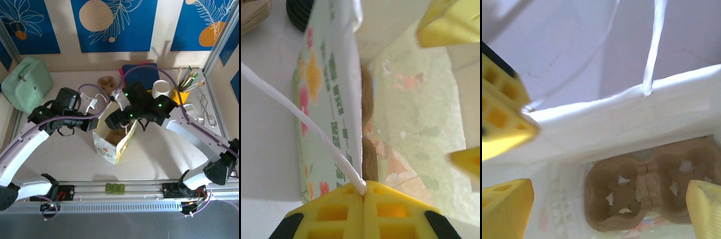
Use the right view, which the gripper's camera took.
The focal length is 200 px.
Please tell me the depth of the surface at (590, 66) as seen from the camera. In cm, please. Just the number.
42.6
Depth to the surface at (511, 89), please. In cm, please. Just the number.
11.7
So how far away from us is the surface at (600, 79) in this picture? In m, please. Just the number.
0.410
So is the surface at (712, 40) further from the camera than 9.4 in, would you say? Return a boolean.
True
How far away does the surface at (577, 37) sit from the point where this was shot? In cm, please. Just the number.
45.8
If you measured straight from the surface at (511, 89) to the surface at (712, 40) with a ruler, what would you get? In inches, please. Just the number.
15.0
